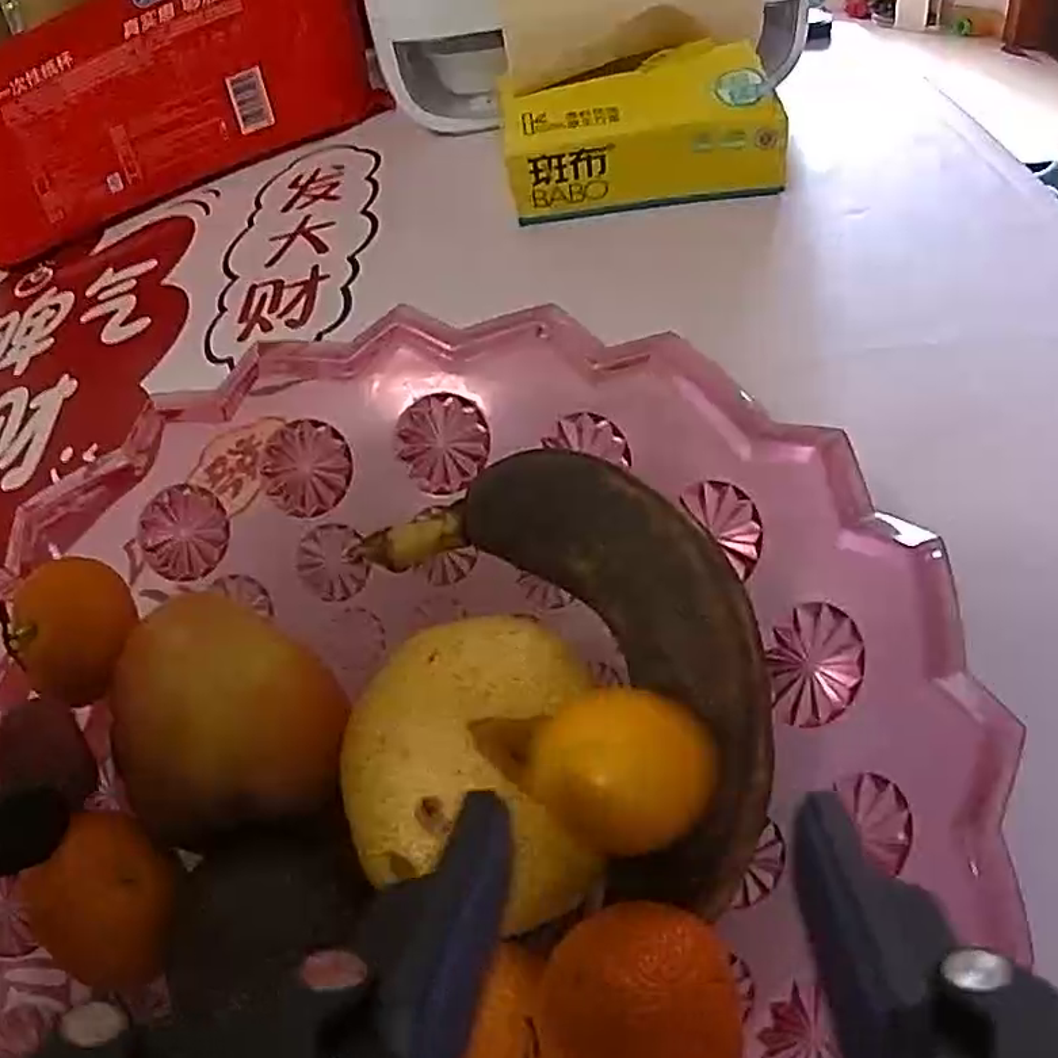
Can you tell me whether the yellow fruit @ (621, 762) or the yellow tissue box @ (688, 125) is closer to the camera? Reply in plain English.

Of the yellow tissue box @ (688, 125) and the yellow fruit @ (621, 762), the one nearer the lens is the yellow fruit.

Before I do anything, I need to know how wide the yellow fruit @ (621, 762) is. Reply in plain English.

The breadth of the yellow fruit @ (621, 762) is about 35 mm.

